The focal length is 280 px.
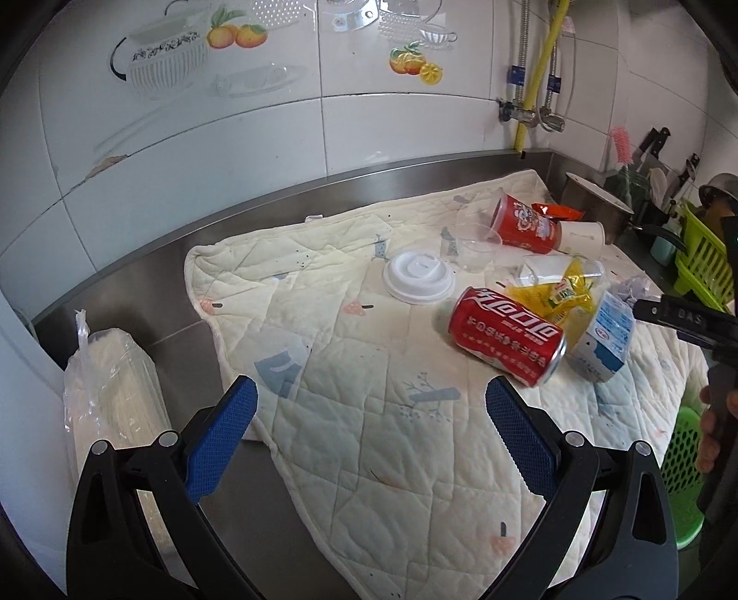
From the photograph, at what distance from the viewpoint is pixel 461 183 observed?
1.476 feet

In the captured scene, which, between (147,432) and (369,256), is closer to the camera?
(147,432)

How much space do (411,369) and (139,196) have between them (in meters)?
0.34

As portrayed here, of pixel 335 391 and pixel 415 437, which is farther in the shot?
pixel 335 391

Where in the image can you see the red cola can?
(507,334)

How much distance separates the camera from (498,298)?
0.25 m

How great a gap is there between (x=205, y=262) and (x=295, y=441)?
0.662 feet

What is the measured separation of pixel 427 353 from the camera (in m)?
0.28

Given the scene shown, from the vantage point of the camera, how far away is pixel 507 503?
0.542ft

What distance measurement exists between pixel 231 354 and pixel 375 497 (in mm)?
192

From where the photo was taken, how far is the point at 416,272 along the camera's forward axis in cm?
34.5

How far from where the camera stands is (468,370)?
0.27 meters

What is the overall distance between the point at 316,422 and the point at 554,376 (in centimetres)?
24.7

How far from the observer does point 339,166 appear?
344 mm

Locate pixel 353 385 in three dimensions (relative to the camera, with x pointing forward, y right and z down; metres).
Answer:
(0.255, -0.016, 0.081)

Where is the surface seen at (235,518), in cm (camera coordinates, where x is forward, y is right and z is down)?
(16.4, -11.3, 18.4)

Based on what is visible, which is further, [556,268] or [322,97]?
[556,268]

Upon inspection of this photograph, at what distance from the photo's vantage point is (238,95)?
0.709 feet

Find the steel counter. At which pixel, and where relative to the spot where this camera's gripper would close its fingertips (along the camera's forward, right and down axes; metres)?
(184, 341), offset (0.170, -0.235, 0.020)
